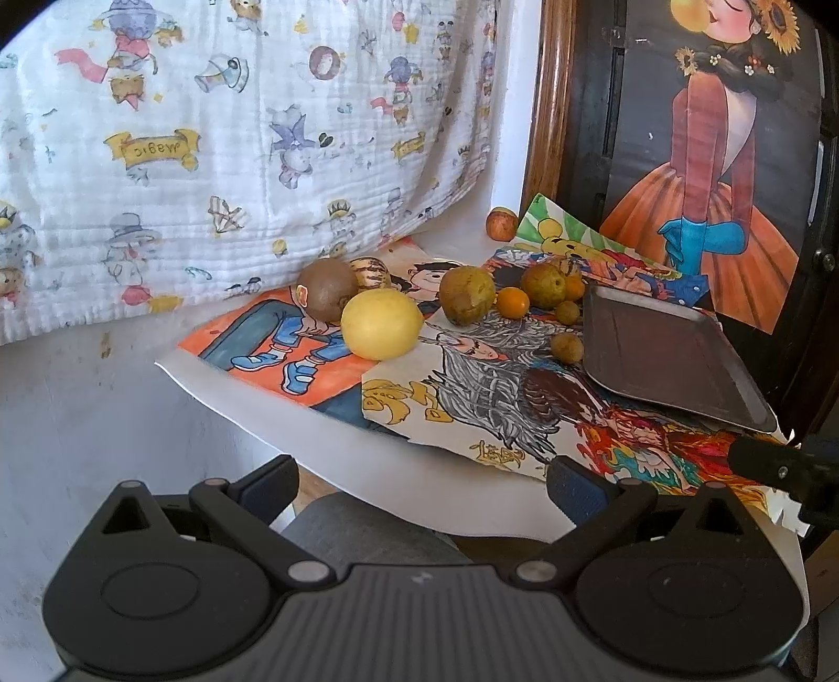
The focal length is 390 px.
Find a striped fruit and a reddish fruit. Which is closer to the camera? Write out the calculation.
Striped fruit: at (370, 272), depth ~ 35.9 cm
Reddish fruit: at (501, 224), depth ~ 70.3 cm
Compare the depths: 35.9 < 70.3
Answer: striped fruit
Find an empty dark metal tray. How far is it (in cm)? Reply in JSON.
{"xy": [666, 357], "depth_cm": 36.3}
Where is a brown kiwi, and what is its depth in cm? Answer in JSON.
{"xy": [329, 295], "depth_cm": 32.2}
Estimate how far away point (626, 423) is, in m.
0.261
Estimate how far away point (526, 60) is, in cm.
62.2
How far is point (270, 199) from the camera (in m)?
0.283
